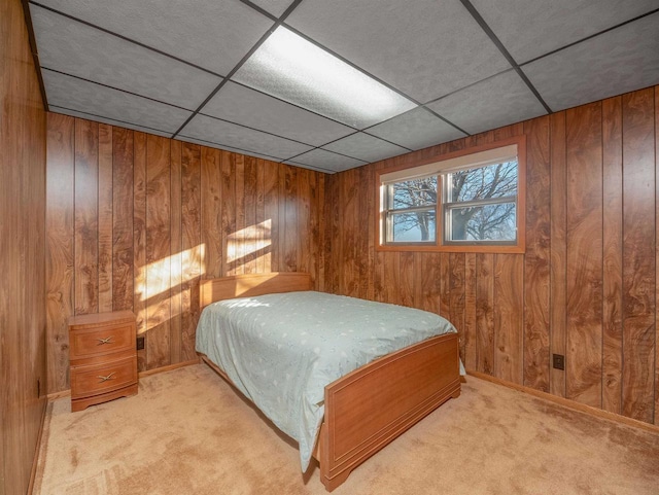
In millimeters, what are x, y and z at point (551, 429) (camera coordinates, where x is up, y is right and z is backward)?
(-1267, 1542, -2074)

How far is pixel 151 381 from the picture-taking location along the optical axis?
9.21 ft

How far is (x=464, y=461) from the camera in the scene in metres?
1.76

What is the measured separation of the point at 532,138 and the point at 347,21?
2.02 meters

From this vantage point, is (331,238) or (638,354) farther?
(331,238)

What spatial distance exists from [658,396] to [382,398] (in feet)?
6.31

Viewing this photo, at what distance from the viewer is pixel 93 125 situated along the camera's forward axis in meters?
2.66

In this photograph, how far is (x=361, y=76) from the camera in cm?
192

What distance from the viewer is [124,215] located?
283 cm

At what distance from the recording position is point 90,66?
1816 mm

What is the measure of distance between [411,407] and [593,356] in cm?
149

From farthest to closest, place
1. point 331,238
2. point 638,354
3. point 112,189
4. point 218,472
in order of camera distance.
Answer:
point 331,238 > point 112,189 > point 638,354 > point 218,472

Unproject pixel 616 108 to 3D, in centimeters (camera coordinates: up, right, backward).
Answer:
(101, 209, -217)

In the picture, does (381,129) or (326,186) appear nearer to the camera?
(381,129)

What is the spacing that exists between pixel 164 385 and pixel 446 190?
3.35 meters

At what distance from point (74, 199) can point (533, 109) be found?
389 centimetres

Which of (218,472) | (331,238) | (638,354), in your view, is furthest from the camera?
(331,238)

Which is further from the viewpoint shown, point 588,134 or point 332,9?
point 588,134

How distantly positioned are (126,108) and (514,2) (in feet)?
8.68

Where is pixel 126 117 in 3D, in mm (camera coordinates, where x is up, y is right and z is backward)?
(1107, -1735, -2547)

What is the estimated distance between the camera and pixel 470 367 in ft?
9.69

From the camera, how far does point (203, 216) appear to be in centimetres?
330

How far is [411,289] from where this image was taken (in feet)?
11.1
